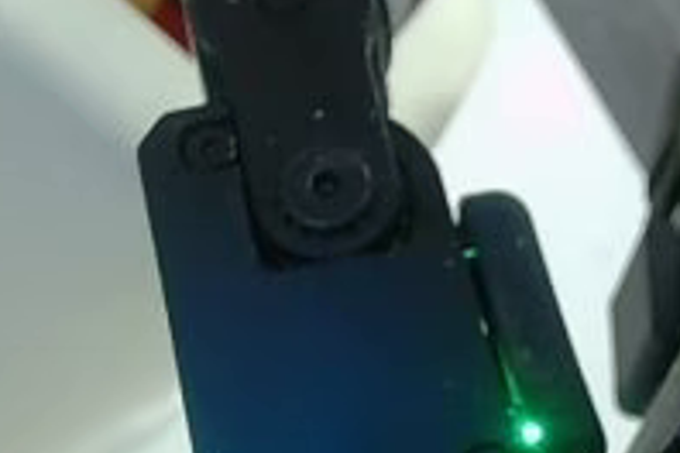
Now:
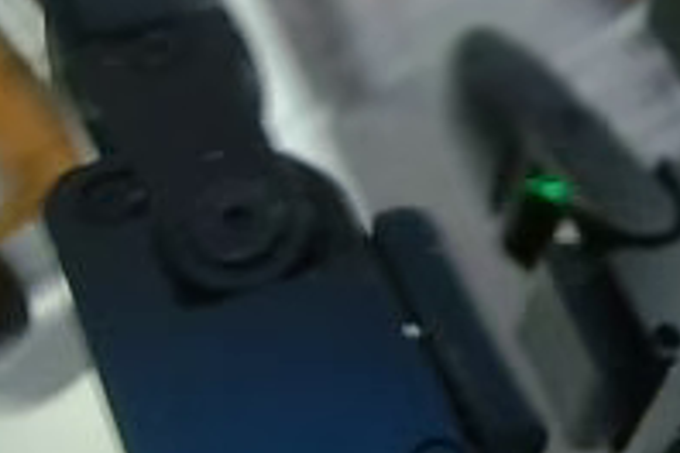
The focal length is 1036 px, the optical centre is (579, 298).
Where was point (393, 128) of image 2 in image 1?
out of view
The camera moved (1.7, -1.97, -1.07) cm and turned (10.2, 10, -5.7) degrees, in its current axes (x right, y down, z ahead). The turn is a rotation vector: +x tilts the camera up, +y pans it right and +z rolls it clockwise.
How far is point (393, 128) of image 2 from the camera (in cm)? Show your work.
Match in image 1: out of view, so can't triangulate
Depth ≈ 285.1 cm
